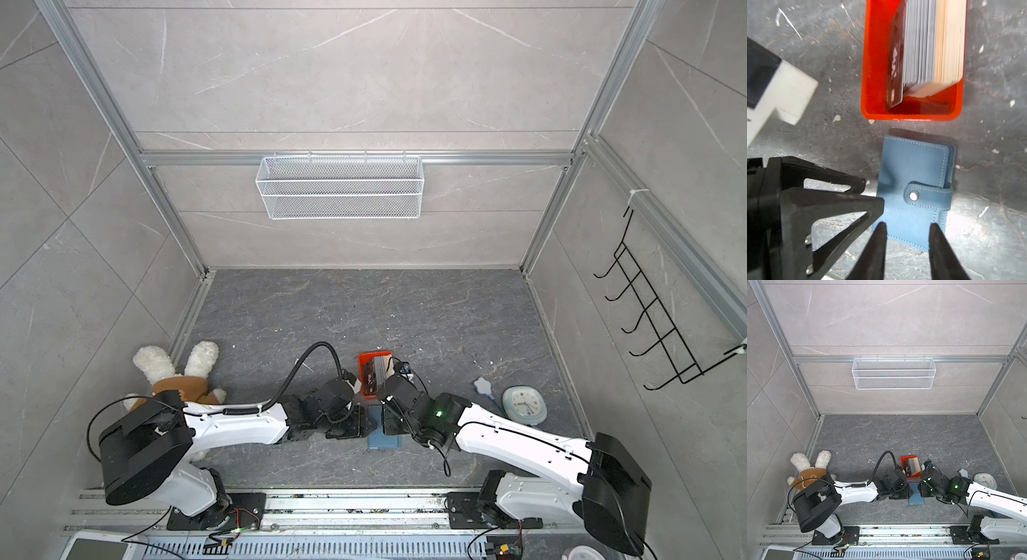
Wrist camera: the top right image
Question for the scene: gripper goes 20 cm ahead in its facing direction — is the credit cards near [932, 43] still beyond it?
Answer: nope
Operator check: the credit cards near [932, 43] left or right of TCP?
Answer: right
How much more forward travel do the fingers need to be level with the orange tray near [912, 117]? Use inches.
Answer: 2.9 in
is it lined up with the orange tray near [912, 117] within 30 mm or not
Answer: nope
